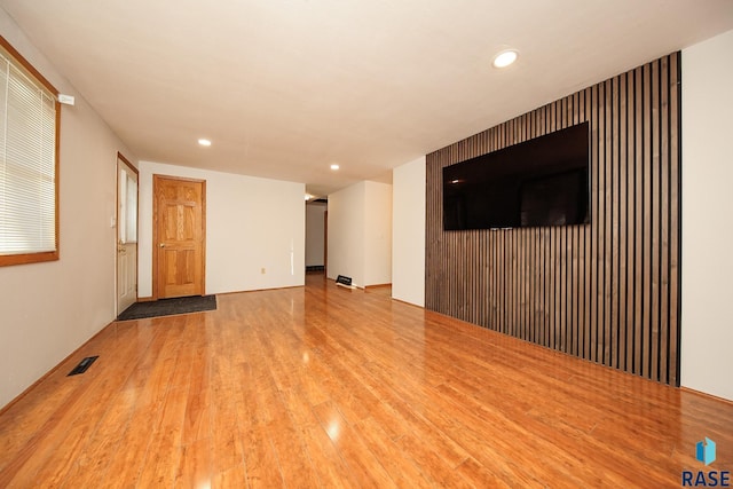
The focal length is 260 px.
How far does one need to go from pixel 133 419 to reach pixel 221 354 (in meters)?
0.93

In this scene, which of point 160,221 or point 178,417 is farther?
point 160,221

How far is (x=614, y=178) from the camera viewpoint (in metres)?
2.31

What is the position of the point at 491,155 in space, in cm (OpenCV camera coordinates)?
(160, -114, 330)

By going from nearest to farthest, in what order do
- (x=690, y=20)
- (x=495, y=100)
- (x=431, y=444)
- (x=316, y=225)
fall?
(x=431, y=444) < (x=690, y=20) < (x=495, y=100) < (x=316, y=225)

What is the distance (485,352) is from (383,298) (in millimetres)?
2646

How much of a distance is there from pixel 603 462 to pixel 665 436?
553 millimetres

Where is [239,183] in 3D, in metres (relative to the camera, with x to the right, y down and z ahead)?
(-2.73, -1.31, 5.57)

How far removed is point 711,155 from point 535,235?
1311 mm

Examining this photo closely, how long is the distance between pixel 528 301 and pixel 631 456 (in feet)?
5.68

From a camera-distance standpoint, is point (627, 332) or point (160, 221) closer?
point (627, 332)

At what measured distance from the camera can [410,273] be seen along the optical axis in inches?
187

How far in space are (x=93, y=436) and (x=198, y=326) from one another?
1.99 meters

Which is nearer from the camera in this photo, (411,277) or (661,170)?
(661,170)

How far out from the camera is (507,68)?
7.07 feet

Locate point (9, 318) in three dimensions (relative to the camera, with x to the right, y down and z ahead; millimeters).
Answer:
(-2309, 482, 1673)

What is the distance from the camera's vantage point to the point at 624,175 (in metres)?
2.25

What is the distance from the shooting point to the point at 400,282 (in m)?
4.96

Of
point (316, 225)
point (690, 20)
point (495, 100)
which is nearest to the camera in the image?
point (690, 20)

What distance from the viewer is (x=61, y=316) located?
2.25 m

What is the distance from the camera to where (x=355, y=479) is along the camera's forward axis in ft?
3.95

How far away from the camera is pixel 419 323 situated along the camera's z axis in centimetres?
357

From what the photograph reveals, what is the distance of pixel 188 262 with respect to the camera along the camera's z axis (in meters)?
5.07
